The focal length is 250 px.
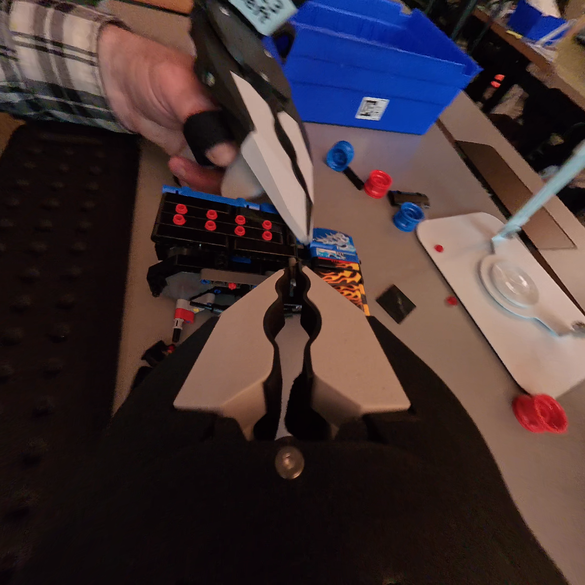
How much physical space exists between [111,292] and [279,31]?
1.508 feet

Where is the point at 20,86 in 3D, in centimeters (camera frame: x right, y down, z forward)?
(-21.6, -16.3, 19.5)

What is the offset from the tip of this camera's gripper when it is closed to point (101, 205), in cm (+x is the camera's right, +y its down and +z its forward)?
(-16.0, -5.8, 5.2)

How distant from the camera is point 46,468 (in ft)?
0.411

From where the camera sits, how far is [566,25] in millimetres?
1308

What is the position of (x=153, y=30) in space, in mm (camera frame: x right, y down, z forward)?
(-223, -422, 395)

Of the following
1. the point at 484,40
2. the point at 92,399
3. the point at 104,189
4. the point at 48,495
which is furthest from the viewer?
the point at 484,40

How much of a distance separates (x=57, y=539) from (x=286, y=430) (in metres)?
0.149

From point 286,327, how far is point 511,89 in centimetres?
291.9

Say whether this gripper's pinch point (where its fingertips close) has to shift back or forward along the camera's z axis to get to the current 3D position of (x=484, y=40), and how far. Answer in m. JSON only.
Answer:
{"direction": "forward", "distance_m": 1.527}

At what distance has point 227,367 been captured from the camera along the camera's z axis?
0.074 metres

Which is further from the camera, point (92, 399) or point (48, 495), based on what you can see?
point (92, 399)

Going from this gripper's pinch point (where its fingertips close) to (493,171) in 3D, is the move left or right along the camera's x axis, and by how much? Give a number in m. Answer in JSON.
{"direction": "right", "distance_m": 0.361}

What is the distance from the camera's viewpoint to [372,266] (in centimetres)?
26.9

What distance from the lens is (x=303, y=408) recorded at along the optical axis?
0.607ft

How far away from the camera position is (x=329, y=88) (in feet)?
1.099

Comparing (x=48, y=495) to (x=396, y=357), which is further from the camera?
(x=48, y=495)

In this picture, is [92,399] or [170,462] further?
[92,399]

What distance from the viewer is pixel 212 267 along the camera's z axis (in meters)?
0.140

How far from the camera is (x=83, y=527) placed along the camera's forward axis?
4.3 cm

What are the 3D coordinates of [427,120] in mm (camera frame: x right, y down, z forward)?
(228, -291, 414)

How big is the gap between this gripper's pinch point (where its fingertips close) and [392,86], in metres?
0.369

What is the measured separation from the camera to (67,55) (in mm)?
181

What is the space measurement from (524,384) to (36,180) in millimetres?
470

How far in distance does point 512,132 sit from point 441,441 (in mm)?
2524

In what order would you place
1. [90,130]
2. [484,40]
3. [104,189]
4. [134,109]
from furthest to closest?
[484,40] → [90,130] → [104,189] → [134,109]

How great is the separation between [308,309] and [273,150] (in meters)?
0.102
